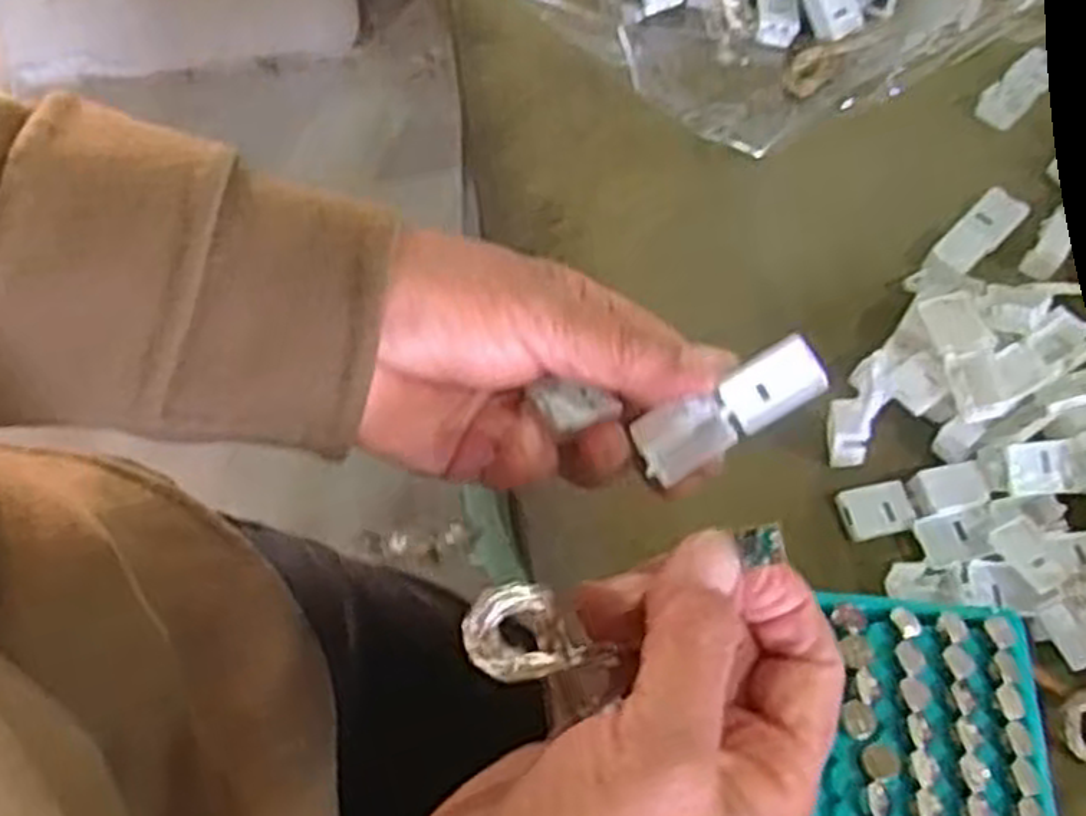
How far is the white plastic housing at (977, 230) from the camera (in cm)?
46.0
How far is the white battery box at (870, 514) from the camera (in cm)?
40.1
